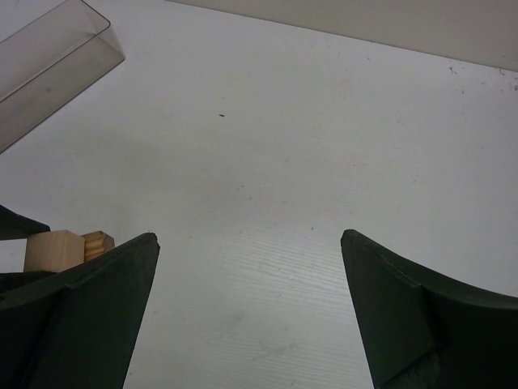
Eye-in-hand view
From the wrist camera view, how far is the tower located at 69,249 from the fingertips? Tell me briefly.
Around 181 mm, I'd say.
